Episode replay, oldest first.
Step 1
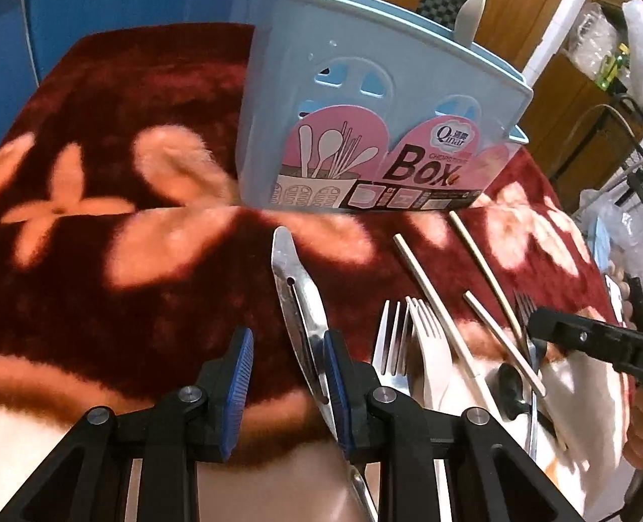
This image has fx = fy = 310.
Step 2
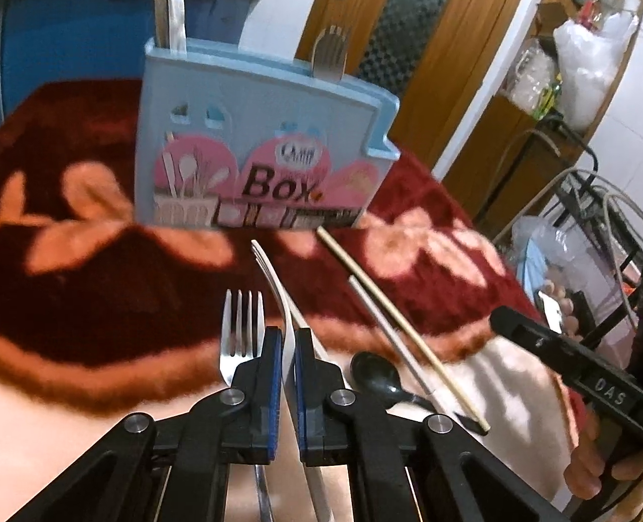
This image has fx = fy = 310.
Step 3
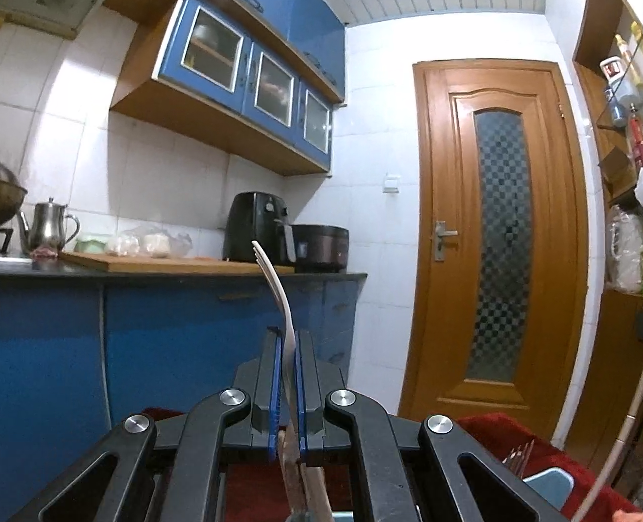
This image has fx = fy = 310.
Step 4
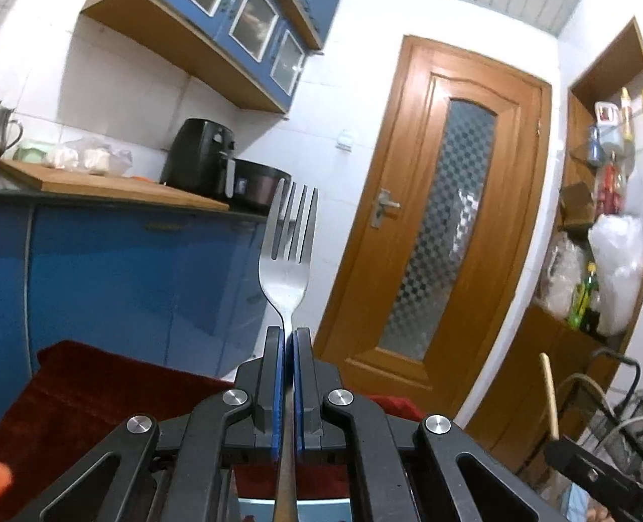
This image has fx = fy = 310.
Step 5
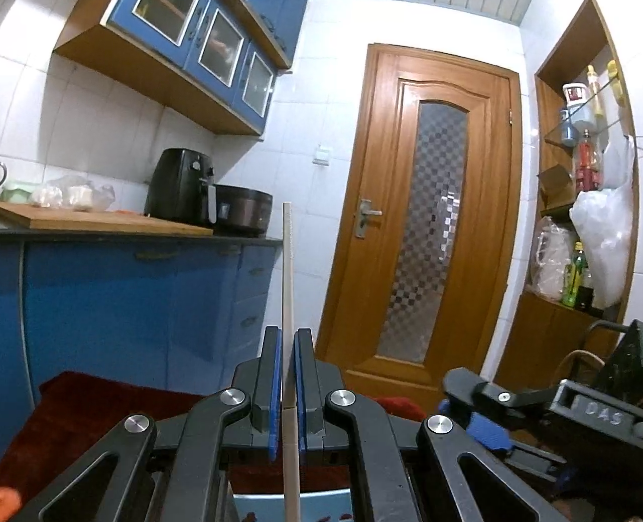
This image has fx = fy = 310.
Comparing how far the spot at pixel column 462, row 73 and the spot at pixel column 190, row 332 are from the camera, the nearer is the spot at pixel column 190, row 332.
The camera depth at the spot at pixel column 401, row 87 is 136.5 cm.
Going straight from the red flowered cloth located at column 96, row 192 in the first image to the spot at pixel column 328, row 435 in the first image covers 18.4 cm.
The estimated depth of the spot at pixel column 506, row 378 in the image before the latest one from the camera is 112.2 cm.
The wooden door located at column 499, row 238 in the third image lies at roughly 124.2 cm from the camera.
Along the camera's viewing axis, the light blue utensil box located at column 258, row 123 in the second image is 15.9 cm out.
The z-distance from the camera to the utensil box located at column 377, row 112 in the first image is 12.4 cm.
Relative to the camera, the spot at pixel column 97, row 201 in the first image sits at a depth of 14.9 cm.
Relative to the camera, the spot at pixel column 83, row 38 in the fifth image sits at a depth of 51.0 cm.
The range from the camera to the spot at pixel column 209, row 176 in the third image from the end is 125.8 cm.
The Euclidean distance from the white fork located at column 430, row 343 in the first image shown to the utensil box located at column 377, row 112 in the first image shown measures 10.7 cm.
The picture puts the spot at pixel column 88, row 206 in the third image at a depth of 78.9 cm.
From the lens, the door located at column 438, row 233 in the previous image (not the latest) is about 136.4 cm away.
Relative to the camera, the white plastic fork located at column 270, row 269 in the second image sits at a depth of 18.5 cm.
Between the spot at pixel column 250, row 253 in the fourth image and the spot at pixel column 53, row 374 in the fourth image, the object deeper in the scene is the spot at pixel column 250, row 253 in the fourth image.
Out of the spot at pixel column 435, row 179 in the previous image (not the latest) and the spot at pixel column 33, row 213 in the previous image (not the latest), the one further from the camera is the spot at pixel column 435, row 179 in the previous image (not the latest).
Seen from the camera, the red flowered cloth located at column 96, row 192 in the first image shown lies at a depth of 15.0 cm.
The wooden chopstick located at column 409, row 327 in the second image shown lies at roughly 19.7 cm from the camera.
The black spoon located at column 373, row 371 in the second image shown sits 16.0 cm from the camera.
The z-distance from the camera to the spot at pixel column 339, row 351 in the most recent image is 148.7 cm.
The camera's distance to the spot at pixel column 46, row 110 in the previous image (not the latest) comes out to 56.9 cm.
